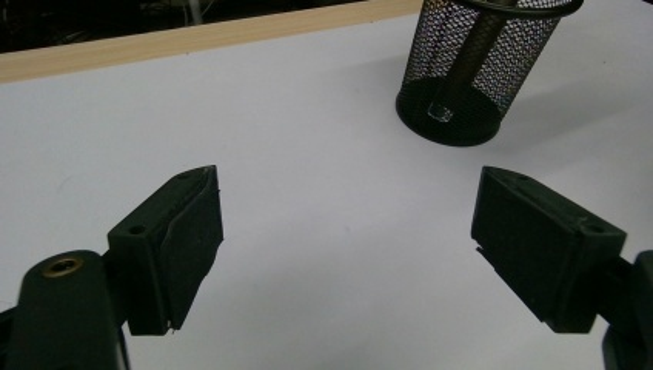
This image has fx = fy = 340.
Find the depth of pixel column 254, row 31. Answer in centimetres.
Depth: 38.3 centimetres.

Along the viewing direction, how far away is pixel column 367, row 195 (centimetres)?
Roughly 21.3 centimetres from the viewpoint.

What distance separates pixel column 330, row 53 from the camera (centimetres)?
The camera is 32.3 centimetres from pixel column 330, row 53.

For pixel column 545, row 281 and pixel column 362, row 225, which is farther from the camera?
That would be pixel column 362, row 225.

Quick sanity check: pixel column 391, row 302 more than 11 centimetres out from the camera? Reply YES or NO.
YES

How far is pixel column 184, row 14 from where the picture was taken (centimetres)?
Depth: 170.7 centimetres.

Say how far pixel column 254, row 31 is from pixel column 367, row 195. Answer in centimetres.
roughly 27.1 centimetres

